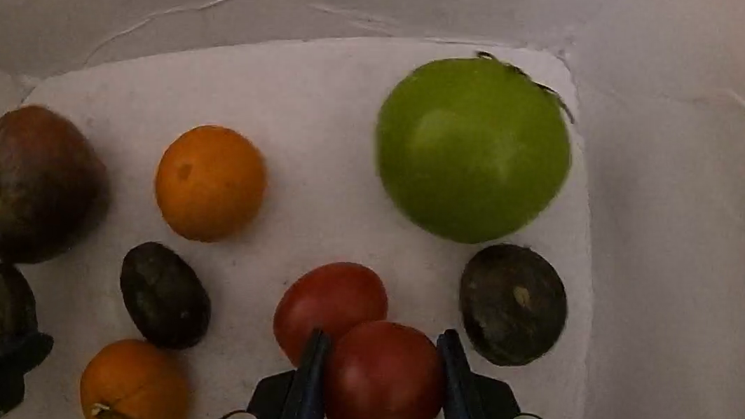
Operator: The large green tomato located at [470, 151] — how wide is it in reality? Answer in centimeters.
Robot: about 5.7 cm
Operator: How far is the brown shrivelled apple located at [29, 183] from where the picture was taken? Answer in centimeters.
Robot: about 11.5 cm
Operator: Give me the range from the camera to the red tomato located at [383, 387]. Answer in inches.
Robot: about 3.8 in
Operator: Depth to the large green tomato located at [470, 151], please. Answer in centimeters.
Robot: about 11.2 cm
